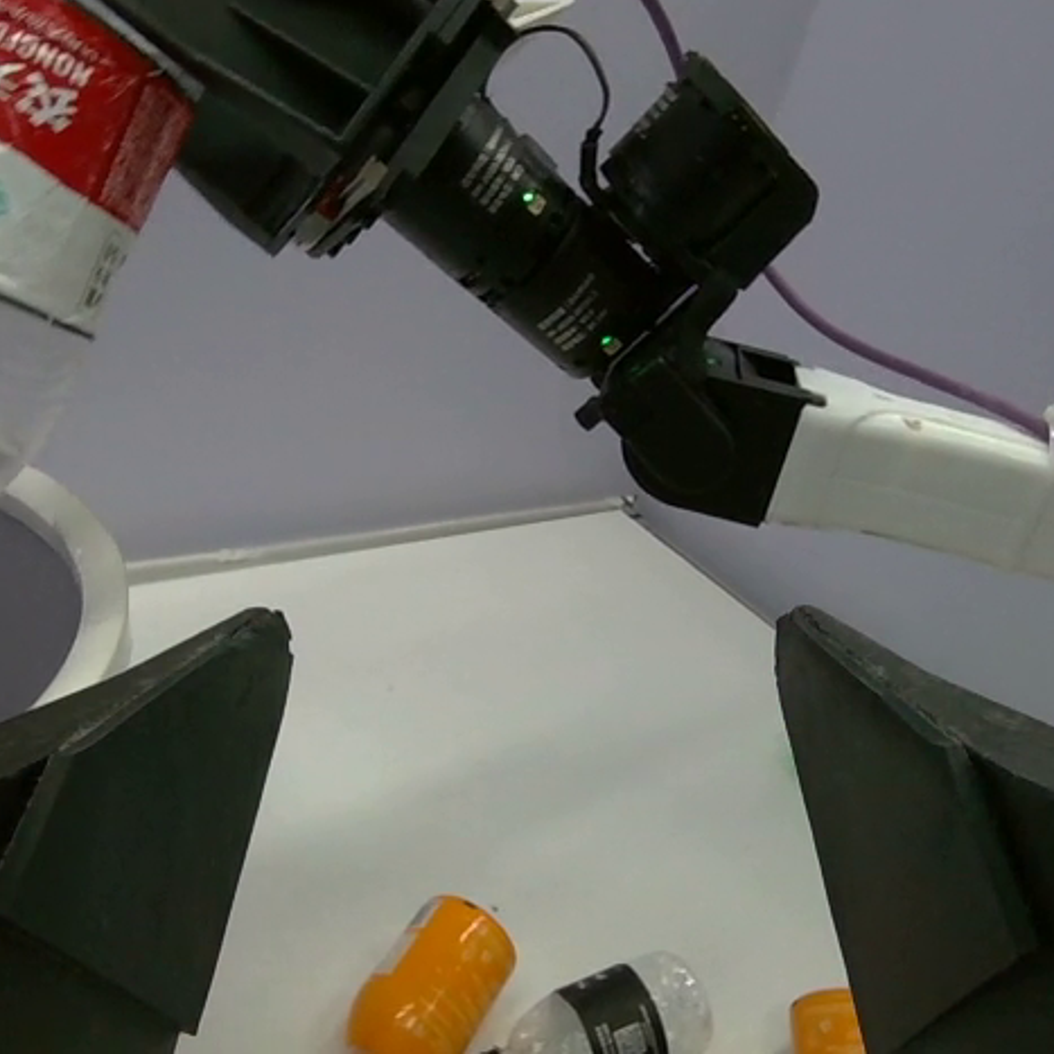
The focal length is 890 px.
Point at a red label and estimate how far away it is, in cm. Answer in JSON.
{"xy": [25, 66], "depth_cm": 22.2}
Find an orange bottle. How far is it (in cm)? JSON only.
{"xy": [427, 998], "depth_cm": 44.2}
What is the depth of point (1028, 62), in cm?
77.5
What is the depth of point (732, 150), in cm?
30.2
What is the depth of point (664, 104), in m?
0.306
